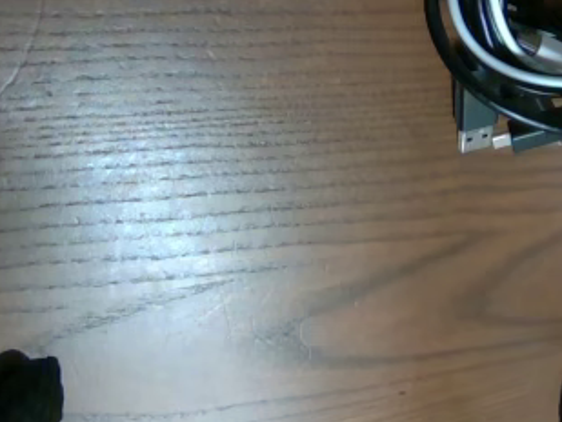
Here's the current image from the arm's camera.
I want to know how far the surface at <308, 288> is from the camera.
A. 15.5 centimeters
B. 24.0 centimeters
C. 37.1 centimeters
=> B.
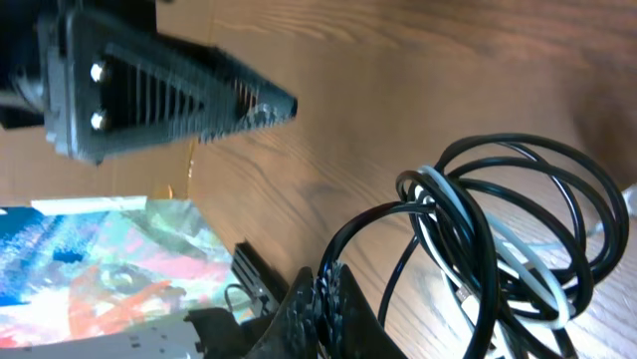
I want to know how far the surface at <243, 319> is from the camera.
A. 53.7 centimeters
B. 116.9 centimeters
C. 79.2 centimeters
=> A.
